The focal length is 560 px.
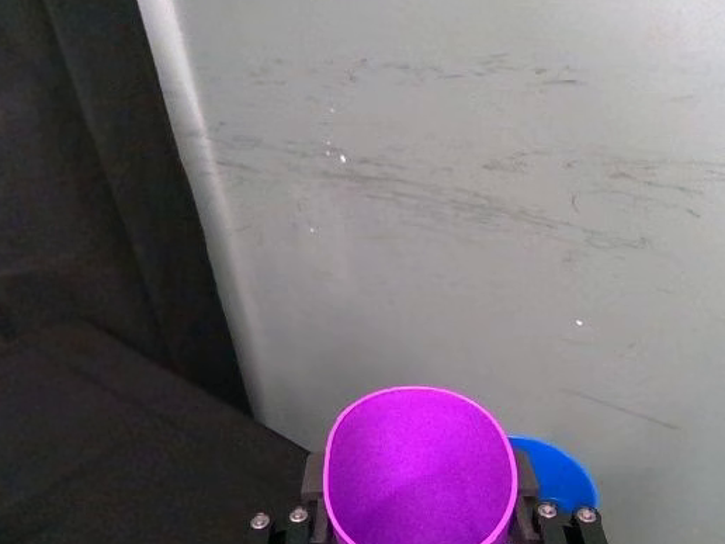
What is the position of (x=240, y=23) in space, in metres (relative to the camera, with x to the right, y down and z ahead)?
(-0.160, -0.328, 0.746)

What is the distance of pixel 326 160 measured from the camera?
734mm

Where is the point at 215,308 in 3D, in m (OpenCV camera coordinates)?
(-0.255, 0.064, 0.968)

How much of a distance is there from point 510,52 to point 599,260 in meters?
0.210

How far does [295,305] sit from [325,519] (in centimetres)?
79.3

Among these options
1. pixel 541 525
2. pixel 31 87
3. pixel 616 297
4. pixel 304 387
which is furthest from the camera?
pixel 304 387

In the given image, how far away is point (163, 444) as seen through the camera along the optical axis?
52.9 cm

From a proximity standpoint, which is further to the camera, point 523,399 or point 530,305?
point 523,399

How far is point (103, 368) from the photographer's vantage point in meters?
0.663

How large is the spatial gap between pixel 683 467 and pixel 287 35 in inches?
26.11

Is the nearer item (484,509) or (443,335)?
(484,509)

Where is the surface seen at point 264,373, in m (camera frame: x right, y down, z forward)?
(-0.194, 0.203, 1.105)

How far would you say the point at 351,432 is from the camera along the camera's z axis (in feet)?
0.524

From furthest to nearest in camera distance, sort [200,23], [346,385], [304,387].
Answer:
1. [304,387]
2. [346,385]
3. [200,23]

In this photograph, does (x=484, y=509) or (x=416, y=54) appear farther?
(x=416, y=54)

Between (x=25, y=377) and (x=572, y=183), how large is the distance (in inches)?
25.58

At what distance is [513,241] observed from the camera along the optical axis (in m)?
0.582

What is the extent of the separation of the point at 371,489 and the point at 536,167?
43.4 cm

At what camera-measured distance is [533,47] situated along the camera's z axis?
490 mm

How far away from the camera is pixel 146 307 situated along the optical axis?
846 millimetres

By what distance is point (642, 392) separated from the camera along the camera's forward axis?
0.542m

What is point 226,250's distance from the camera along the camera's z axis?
3.269 feet

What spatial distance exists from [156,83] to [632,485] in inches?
32.66
